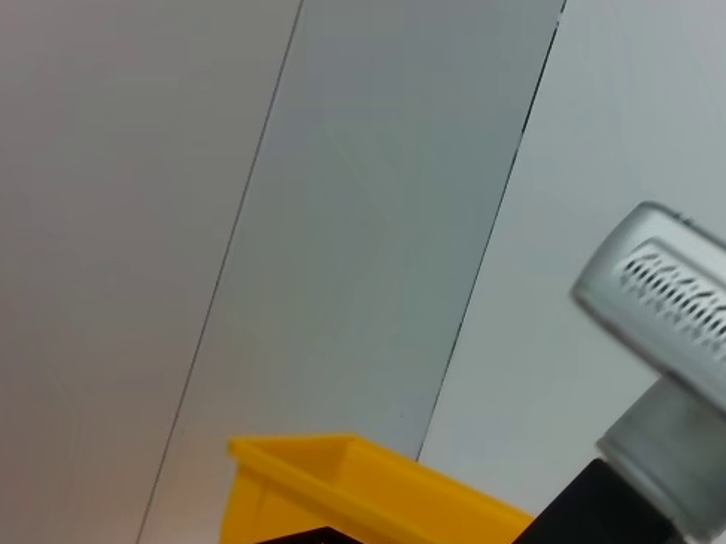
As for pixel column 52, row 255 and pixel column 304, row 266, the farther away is pixel column 304, row 266.
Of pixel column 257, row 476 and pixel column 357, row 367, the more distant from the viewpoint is pixel column 357, row 367.
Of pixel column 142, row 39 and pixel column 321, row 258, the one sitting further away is pixel column 321, row 258.
